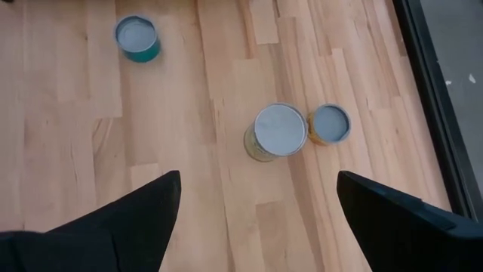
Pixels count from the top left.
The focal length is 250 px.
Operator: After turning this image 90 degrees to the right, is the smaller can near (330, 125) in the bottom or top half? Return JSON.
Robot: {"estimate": "bottom"}
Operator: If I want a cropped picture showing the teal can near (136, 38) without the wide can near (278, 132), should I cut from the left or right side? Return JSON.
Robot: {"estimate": "right"}
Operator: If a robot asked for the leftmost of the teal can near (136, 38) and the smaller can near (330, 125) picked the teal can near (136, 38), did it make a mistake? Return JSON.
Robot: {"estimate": "no"}
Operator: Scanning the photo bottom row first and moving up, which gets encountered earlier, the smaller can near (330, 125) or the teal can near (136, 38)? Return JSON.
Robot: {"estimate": "the smaller can"}
